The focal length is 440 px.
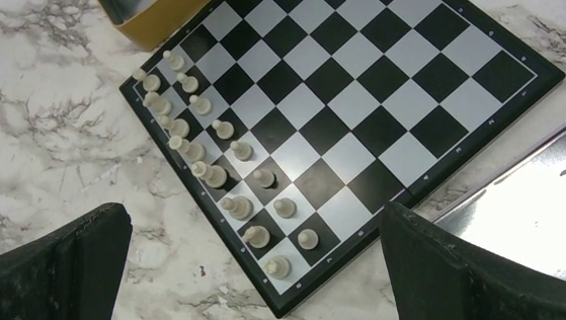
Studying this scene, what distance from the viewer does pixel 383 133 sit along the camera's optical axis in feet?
1.164

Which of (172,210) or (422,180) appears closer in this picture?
(422,180)

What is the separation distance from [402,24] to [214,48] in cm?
17.5

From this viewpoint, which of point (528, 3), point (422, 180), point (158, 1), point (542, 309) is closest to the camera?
point (542, 309)

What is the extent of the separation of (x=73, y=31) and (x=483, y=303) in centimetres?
54.9

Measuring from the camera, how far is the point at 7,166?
1.611ft

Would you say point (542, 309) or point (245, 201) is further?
point (245, 201)

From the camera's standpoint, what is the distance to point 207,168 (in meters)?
0.357

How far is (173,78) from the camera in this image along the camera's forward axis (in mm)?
429

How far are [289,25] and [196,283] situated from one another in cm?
24.8

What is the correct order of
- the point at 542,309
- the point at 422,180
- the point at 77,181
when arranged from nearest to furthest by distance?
the point at 542,309 < the point at 422,180 < the point at 77,181

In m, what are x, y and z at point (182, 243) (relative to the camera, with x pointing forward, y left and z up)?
(0.402, 0.093, -0.077)

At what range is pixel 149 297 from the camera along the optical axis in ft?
1.311

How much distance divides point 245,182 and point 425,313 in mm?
280

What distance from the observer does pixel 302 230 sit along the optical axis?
34.8 cm

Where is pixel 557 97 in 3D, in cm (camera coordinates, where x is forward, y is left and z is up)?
(33.7, -20.8, 4.7)

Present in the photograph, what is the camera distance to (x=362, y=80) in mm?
370

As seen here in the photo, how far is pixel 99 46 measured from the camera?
494 millimetres

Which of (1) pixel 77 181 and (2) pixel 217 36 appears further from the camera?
(1) pixel 77 181

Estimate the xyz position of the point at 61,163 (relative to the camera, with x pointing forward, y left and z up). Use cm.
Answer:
(46.8, 24.2, -0.4)

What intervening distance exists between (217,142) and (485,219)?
0.228 metres

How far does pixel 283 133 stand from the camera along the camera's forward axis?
380 millimetres

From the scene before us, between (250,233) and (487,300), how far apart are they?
0.268 metres
